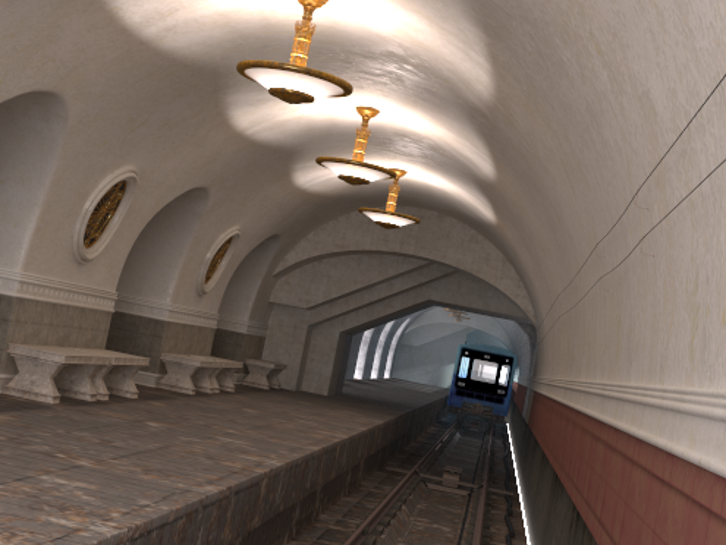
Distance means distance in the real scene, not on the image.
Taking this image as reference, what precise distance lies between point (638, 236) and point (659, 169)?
1.13 meters

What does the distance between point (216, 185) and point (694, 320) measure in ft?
43.7

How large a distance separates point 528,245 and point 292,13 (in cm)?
741

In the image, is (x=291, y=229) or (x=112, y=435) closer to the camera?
(x=112, y=435)

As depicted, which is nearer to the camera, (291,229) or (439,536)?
(439,536)

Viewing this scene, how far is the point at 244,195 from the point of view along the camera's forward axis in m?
19.4

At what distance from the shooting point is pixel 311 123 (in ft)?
55.3

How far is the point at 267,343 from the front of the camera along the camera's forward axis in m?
27.1

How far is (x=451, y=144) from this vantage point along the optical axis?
16.2 meters

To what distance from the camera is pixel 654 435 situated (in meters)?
5.73

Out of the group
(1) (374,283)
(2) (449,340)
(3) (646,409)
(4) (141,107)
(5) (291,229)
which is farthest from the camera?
(2) (449,340)

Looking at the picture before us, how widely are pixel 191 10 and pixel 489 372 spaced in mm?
36366

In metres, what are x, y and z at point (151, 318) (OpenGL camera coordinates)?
(-3.08, -0.67, -18.96)

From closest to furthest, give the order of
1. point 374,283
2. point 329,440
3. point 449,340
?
point 329,440
point 374,283
point 449,340

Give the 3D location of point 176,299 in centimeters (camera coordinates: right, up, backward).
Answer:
(-276, -40, -1928)

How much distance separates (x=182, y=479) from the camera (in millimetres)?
9121

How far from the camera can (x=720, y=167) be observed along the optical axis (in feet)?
14.5

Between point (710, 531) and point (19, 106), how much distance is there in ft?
31.3

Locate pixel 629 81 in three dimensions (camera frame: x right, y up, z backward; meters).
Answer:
(1.25, 0.89, -6.05)

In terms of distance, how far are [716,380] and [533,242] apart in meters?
12.8

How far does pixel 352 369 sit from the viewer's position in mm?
44407

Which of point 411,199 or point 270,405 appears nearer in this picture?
point 270,405

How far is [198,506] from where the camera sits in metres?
8.37
